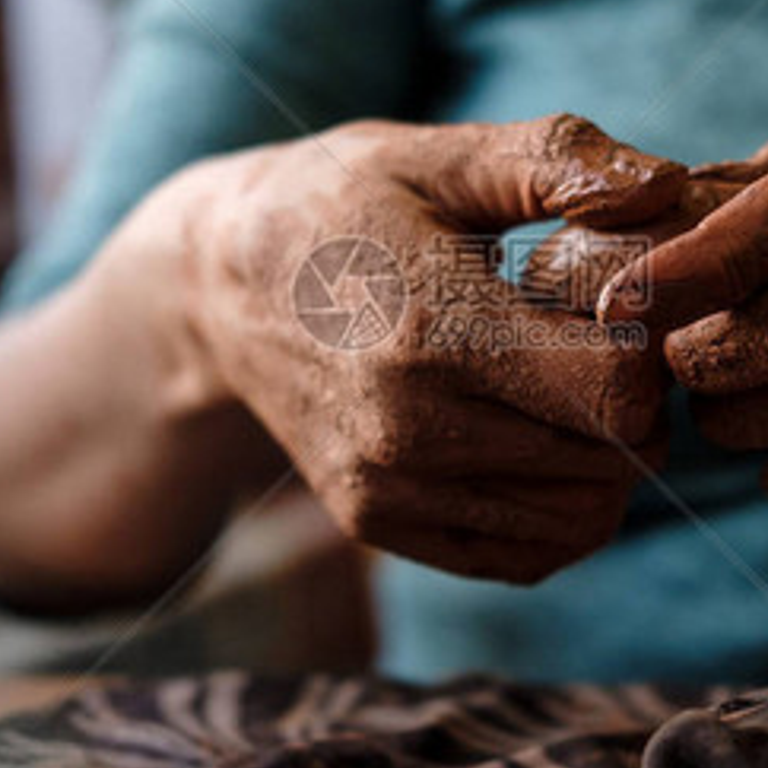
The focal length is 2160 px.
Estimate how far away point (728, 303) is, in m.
0.413
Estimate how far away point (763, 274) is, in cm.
40.9
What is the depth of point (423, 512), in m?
0.461
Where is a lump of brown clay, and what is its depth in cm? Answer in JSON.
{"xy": [610, 249], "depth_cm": 41.7}
